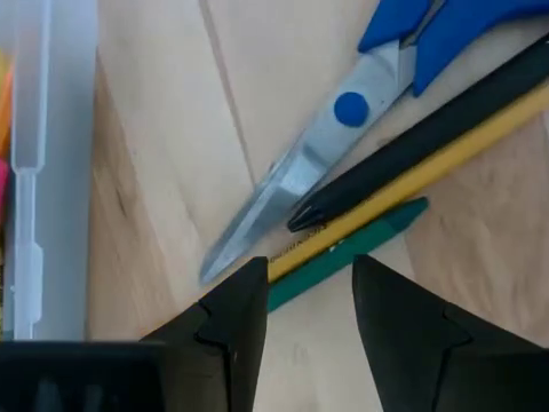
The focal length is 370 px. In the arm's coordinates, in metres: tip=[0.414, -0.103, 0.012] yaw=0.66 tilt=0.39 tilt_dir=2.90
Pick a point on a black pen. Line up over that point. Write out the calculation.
Black pen: at (518, 80)
Spot straight below the gripper: (319, 266)
Error right in the image ≈ 0.057 m
Error up in the image ≈ 0.055 m
Image right, in the arm's axes = (cos(yaw), sin(yaw)) = (cos(0.66), sin(0.66)) = (0.790, 0.613)
Image up, in the arm's axes = (-sin(yaw), cos(yaw)) = (-0.613, 0.790)
Move = error right · image right + error up · image up = 0.057 · (0.790, 0.613) + 0.055 · (-0.613, 0.790) = (0.011, 0.078) m
New position = tip + move = (0.414, -0.103) + (0.011, 0.078) = (0.425, -0.025) m
Distance to move = √(0.011² + 0.078²) = 0.079 m
Lined up before the move (within 0.02 m)? 0.079 ≥ 0.02, so no
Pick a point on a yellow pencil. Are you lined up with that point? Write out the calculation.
Yellow pencil: at (498, 126)
Spot straight below the gripper: (319, 266)
Error right in the image ≈ 0.052 m
Error up in the image ≈ 0.044 m
Image right, in the arm's axes = (cos(yaw), sin(yaw)) = (cos(0.66), sin(0.66)) = (0.790, 0.613)
Image up, in the arm's axes = (-sin(yaw), cos(yaw)) = (-0.613, 0.790)
Move = error right · image right + error up · image up = 0.052 · (0.790, 0.613) + 0.044 · (-0.613, 0.790) = (0.014, 0.067) m
New position = tip + move = (0.414, -0.103) + (0.014, 0.067) = (0.428, -0.036) m
Distance to move = √(0.014² + 0.067²) = 0.068 m
Lined up (within 0.02 m)? 0.068 ≥ 0.02, so no
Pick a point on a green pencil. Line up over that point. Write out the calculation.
Green pencil: at (394, 222)
Spot straight below the gripper: (319, 266)
Error right in the image ≈ 0.023 m
Error up in the image ≈ 0.015 m
Image right, in the arm's axes = (cos(yaw), sin(yaw)) = (cos(0.66), sin(0.66)) = (0.790, 0.613)
Image up, in the arm's axes = (-sin(yaw), cos(yaw)) = (-0.613, 0.790)
Move = error right · image right + error up · image up = 0.023 · (0.790, 0.613) + 0.015 · (-0.613, 0.790) = (0.009, 0.026) m
New position = tip + move = (0.414, -0.103) + (0.009, 0.026) = (0.423, -0.077) m
Distance to move = √(0.009² + 0.026²) = 0.028 m
Lined up before the move (within 0.02 m)? 0.028 ≥ 0.02, so no
